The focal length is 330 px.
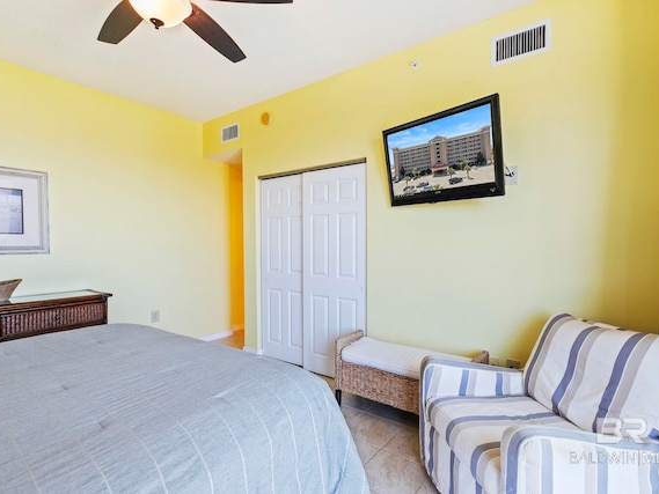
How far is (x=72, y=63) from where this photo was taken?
109 inches

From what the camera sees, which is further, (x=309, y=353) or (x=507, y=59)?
(x=309, y=353)

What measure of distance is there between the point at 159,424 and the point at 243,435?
0.24 metres

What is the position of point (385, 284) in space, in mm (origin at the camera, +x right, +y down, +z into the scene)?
(463, 306, 2679)

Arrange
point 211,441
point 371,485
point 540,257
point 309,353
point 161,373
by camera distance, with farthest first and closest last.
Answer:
point 309,353, point 540,257, point 371,485, point 161,373, point 211,441

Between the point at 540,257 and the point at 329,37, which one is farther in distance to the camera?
the point at 329,37

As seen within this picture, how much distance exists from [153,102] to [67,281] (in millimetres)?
1959

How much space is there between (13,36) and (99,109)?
872mm

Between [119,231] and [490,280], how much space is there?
3.48 meters

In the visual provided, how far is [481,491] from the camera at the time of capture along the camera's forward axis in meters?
1.32

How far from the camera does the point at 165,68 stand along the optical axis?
9.26ft

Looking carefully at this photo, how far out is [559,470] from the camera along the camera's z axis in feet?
3.56

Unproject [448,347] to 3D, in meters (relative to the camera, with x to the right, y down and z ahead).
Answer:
(0.87, 0.73, 2.35)

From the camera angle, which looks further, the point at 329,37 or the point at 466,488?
the point at 329,37

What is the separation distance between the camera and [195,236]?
406 centimetres

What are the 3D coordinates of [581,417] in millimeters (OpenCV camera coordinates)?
(1096, 738, 1377)

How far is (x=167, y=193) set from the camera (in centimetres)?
379

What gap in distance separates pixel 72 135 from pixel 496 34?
11.9ft

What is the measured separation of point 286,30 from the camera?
2.31 metres

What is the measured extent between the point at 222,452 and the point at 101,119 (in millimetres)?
3557

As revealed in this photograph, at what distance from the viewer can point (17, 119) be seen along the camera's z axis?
2.83 meters

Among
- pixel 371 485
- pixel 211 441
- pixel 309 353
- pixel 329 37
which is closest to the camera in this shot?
pixel 211 441

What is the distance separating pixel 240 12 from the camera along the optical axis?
6.92ft
